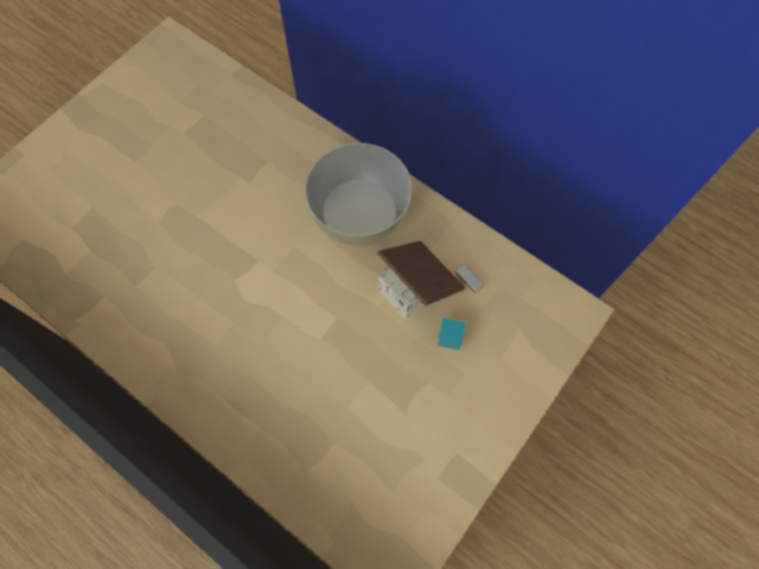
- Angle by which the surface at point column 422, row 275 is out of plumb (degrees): 48°
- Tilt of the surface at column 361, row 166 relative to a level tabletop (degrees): 68°
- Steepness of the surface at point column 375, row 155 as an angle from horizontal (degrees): 83°
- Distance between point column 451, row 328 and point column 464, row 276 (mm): 114 mm
